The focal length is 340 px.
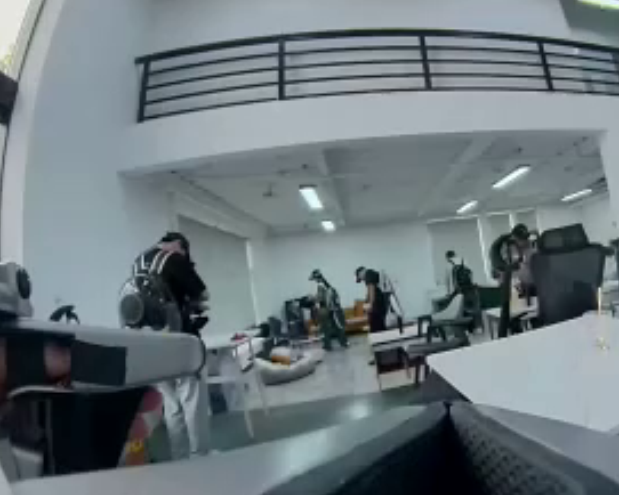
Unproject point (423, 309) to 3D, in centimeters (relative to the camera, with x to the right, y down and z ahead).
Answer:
(229.1, 130.9, 686.0)

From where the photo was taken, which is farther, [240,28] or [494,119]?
[240,28]

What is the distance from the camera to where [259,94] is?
3.55 meters

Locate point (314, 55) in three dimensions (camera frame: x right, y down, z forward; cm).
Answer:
(-6.2, -199.3, 348.1)

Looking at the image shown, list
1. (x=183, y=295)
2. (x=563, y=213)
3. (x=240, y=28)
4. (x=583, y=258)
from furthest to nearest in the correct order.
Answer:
1. (x=563, y=213)
2. (x=240, y=28)
3. (x=183, y=295)
4. (x=583, y=258)

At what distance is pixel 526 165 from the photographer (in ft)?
13.60

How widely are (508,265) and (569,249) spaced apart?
2.922ft

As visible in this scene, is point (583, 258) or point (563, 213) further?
point (563, 213)

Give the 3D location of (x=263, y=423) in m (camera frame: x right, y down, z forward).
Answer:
(-0.513, 1.645, 3.276)

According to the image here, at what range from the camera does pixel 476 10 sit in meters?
3.31

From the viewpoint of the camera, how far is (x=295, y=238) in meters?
7.40

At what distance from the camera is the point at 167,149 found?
11.465 feet

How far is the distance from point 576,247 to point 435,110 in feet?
6.50

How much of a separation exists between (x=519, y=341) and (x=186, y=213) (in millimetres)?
4840

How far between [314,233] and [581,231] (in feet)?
19.30

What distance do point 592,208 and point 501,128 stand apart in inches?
170.73

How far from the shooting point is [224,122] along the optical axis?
3399 millimetres

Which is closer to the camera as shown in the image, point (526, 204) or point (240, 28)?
point (240, 28)

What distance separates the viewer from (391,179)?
5204mm

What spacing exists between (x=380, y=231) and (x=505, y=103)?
434.6 centimetres

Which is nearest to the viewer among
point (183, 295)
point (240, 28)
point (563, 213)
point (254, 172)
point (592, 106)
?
point (183, 295)

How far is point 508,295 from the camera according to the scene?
124.8cm

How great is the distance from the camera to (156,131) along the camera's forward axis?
3539 millimetres
